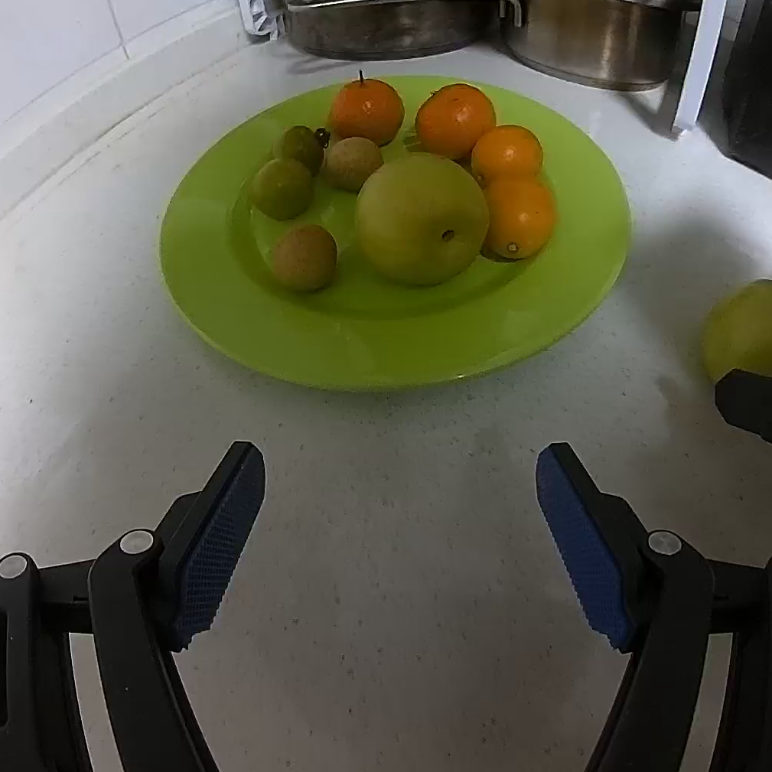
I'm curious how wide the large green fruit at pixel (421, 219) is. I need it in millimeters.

about 49 millimeters

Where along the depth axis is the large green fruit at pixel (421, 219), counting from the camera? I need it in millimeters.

about 158 millimeters

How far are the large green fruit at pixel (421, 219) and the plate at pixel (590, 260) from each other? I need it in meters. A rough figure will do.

about 0.07 meters

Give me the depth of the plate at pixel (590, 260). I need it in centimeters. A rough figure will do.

about 18 centimeters

